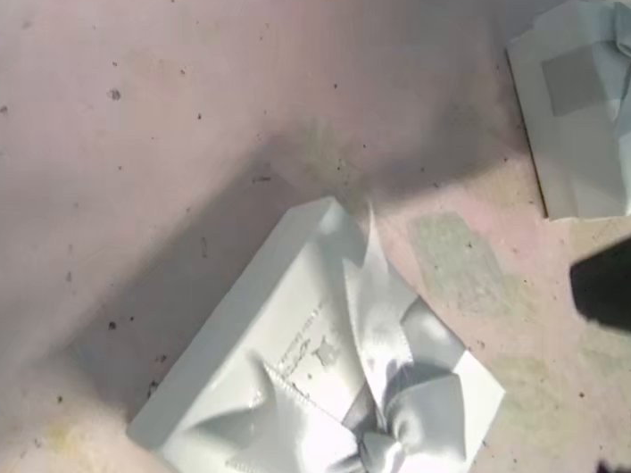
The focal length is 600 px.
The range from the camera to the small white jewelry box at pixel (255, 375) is 5.6 in.
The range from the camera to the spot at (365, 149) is 8.1 in.
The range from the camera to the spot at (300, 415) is 5.6 in.
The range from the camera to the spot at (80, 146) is 6.1 in.
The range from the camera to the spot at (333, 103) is 7.9 in.
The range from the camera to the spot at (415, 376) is 6.3 in.
